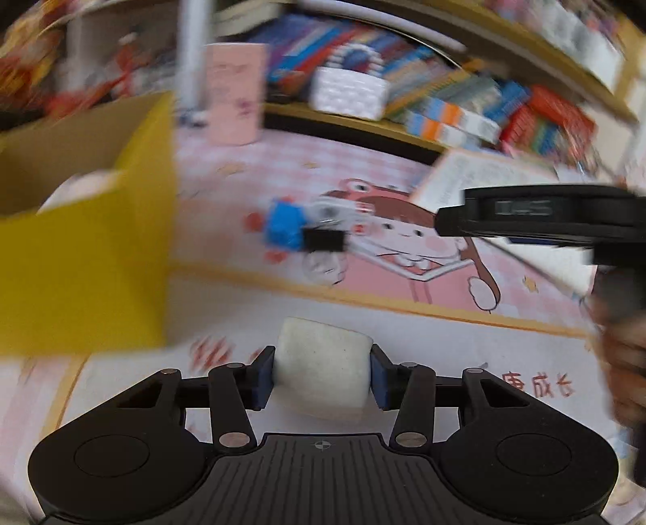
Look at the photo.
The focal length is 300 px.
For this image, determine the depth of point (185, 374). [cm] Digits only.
17.2
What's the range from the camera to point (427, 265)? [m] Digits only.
0.295
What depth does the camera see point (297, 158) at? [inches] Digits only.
16.5
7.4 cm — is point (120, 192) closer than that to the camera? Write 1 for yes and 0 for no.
0
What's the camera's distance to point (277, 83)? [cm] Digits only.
50.4
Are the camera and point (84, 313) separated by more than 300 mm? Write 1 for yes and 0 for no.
0
